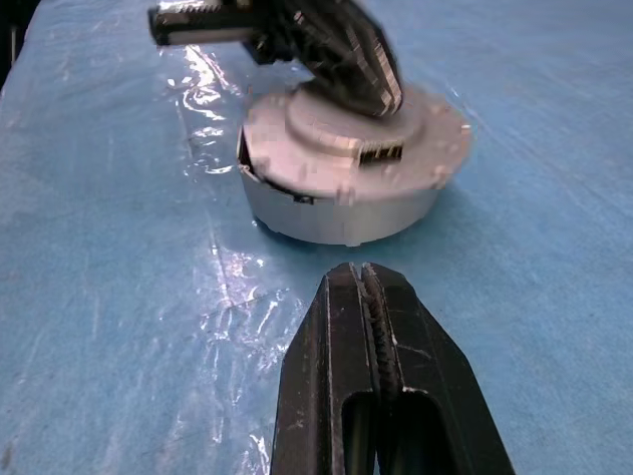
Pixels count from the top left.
the motor housing at (337, 211) camera distance:
14.2 cm
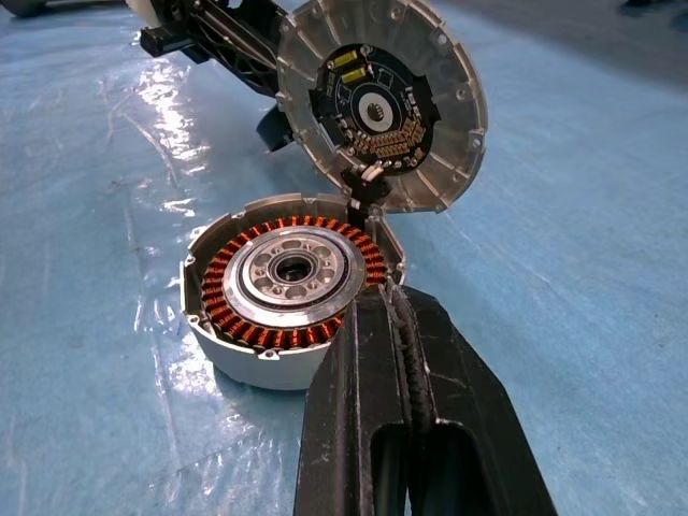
the lid at (382, 102) camera distance:
15.8 cm
